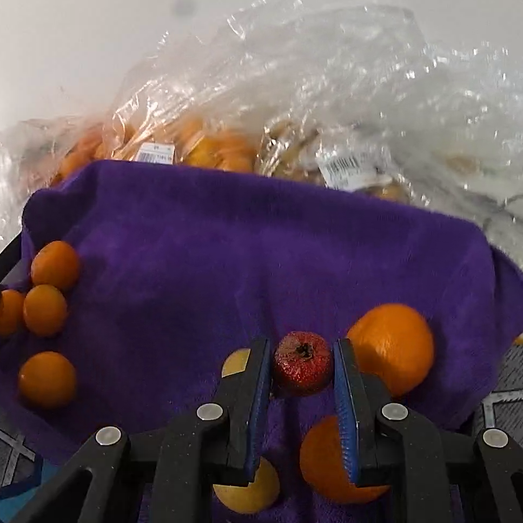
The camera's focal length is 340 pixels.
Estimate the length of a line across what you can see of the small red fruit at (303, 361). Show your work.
Actual size ~ 2.3 cm
Opposite edges: (303, 331), (303, 396)
Size in pixels = 396 - 331 = 65 px
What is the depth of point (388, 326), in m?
0.133
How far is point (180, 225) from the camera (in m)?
0.239
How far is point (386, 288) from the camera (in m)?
0.190
